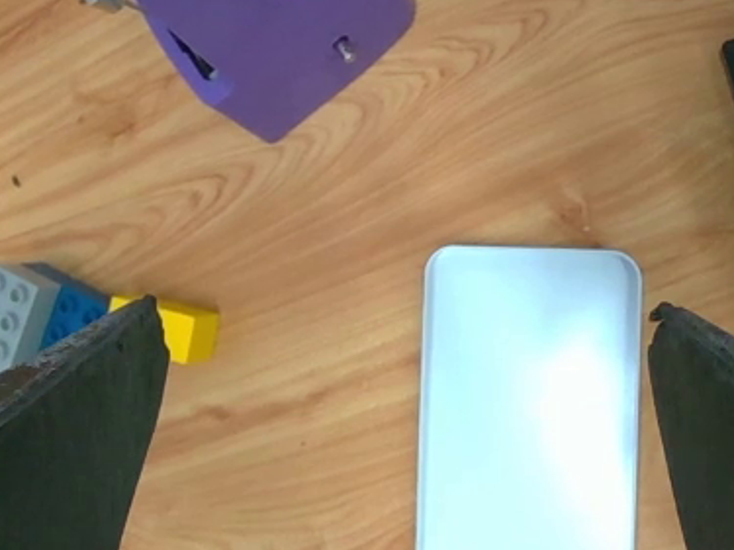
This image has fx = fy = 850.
Compare the depth of point [251, 271] and point [674, 384]. Which is farther? Tell me briefly. For point [251, 271] versus point [674, 384], the deeper object is point [251, 271].
Which one's nearer, point [132, 310] or point [492, 263]? Tell me briefly. From the camera's viewpoint, the closer of point [132, 310] and point [492, 263] is point [132, 310].
How far does point [94, 392] lie from the point of view of this shot? Tell me briefly. The estimated depth of point [94, 392] from the camera is 11.8 centimetres.
Checking: how far is point [251, 271] from point [492, 263]? Tell me briefly. Taking depth into account, point [251, 271] and point [492, 263] are 12.9 centimetres apart.
Estimate the true distance between point [132, 310] and point [412, 124]. Tell me briefly. Straight-line distance, point [132, 310] to point [412, 124]: 29.8 centimetres.
Is it more than 82 centimetres from the camera to point [132, 65]? (Y/N) N
Say how far point [674, 384] is from point [132, 65]. Tell me briefly. The Euclidean distance from point [674, 384] to point [132, 65] measures 40.3 centimetres.
